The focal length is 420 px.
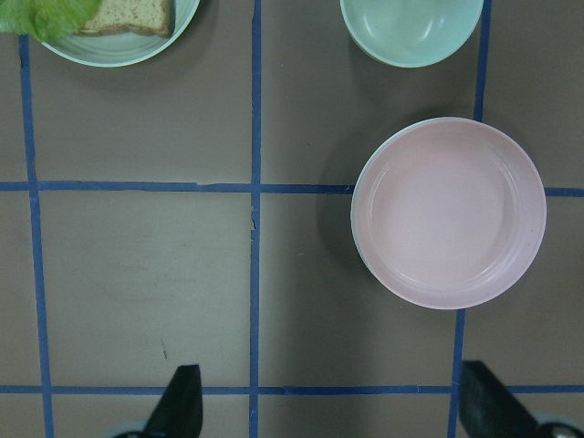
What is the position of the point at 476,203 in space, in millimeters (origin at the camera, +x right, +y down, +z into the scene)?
(203, -20, 471)

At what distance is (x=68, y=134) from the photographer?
45.2 centimetres

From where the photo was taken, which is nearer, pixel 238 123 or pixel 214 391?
pixel 238 123

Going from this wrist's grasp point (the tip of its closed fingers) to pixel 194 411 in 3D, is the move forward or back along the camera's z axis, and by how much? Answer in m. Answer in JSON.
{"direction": "back", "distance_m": 0.022}

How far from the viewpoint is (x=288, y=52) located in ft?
1.472

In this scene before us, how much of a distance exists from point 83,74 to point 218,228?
8.44 inches

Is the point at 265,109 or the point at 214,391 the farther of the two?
the point at 214,391

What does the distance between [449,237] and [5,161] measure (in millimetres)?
492

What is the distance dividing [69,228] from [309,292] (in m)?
0.276

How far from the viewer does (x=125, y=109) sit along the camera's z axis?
450mm

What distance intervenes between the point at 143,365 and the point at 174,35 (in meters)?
0.364

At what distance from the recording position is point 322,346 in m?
0.496

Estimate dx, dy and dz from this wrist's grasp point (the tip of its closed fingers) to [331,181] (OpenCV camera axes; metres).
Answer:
(0.029, -0.101, 0.309)

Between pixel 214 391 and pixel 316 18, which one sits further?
pixel 214 391

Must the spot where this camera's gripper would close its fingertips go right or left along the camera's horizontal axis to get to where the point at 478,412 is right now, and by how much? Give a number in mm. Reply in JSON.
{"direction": "right", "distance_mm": 45}

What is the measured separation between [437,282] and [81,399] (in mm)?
434

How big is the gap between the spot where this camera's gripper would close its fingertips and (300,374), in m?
0.361

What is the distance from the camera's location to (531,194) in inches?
17.75

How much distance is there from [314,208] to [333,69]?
15.0cm

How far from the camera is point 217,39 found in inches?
17.49

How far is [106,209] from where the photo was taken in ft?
1.522

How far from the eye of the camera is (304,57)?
45.0 cm

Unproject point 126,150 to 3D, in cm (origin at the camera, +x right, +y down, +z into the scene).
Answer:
(-18.1, -7.6, 45.6)

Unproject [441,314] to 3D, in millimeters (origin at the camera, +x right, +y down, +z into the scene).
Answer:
(172, 109, 495)

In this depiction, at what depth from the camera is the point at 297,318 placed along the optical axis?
49.0cm
